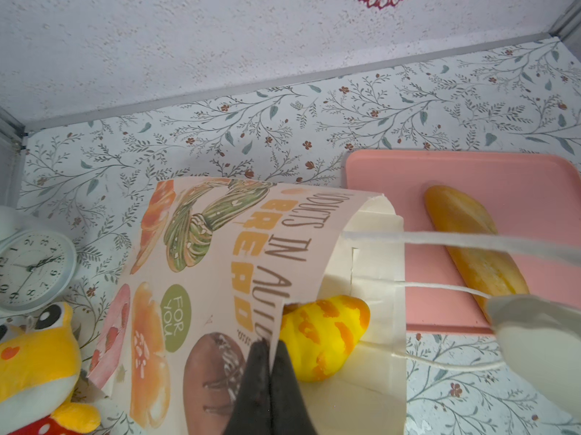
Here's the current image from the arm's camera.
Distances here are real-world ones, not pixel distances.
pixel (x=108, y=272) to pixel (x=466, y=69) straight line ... 75cm
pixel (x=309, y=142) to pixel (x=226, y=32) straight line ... 23cm
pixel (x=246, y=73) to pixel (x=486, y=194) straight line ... 48cm
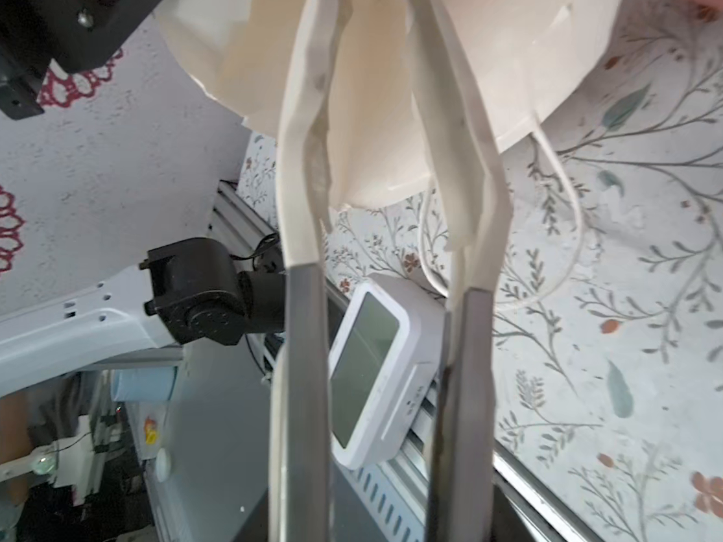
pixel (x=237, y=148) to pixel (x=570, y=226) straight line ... 59cm
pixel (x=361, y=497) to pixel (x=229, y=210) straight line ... 45cm
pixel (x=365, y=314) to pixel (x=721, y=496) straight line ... 23cm
